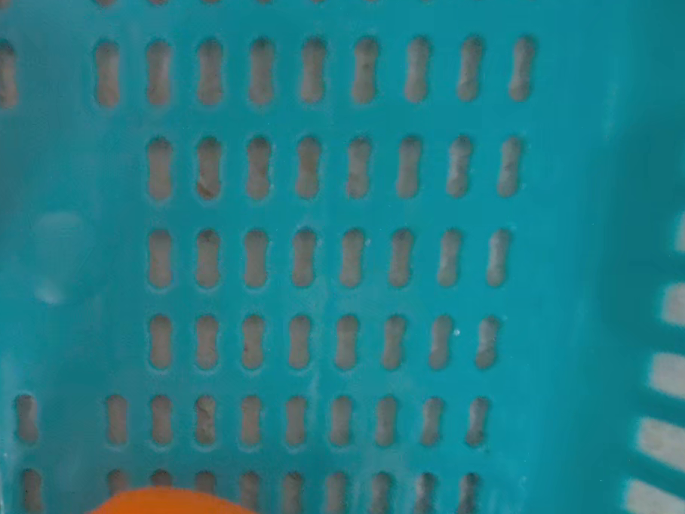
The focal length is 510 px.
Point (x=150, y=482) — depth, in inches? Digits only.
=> 4.0
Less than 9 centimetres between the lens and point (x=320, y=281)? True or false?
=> false
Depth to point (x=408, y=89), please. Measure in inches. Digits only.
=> 4.3
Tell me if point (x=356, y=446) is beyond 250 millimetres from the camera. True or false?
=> false
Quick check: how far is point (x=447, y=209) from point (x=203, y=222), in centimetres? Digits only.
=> 4.8
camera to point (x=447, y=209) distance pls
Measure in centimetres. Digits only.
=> 11.2
